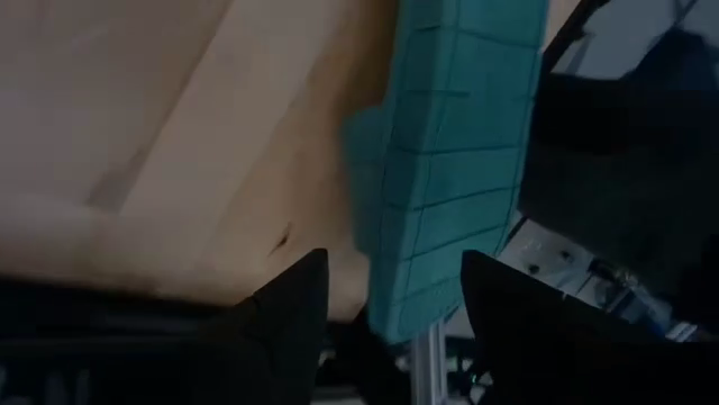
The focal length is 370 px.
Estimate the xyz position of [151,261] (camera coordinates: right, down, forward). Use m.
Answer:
(-0.122, 0.032, 0.210)

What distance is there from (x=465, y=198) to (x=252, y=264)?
15.0 centimetres

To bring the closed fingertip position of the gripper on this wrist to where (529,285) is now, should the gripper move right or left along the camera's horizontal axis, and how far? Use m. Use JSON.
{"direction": "right", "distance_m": 0.026}

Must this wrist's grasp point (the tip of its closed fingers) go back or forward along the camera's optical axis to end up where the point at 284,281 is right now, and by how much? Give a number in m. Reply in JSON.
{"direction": "back", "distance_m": 0.028}

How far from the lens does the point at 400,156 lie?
0.17 meters

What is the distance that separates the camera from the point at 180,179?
195mm

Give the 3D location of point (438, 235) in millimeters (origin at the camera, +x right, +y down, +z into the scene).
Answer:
(39, 15, 187)

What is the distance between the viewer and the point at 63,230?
177mm

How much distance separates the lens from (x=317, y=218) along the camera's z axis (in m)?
0.26

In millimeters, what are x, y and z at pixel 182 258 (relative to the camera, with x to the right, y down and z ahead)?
(-109, 32, 220)

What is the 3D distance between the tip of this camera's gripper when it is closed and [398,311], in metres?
0.09

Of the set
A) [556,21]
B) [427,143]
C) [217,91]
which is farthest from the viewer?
[556,21]

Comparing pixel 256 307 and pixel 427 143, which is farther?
pixel 427 143

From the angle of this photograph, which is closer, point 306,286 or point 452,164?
point 306,286

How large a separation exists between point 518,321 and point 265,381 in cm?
5.0

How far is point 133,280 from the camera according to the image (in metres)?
0.21

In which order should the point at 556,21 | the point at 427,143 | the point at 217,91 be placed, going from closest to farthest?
the point at 427,143
the point at 217,91
the point at 556,21

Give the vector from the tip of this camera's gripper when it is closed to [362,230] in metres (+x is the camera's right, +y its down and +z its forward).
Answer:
(-0.010, -0.006, 0.085)

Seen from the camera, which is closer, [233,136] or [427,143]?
[427,143]

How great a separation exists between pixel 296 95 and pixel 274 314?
0.532 ft

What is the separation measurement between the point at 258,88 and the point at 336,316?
0.22m

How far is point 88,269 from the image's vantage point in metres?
0.19

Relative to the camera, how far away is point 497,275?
85 mm

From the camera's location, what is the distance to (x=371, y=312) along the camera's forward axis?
0.651 ft

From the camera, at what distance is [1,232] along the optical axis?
0.16 meters

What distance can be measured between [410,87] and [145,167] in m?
0.14

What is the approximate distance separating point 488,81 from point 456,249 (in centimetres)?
8.9
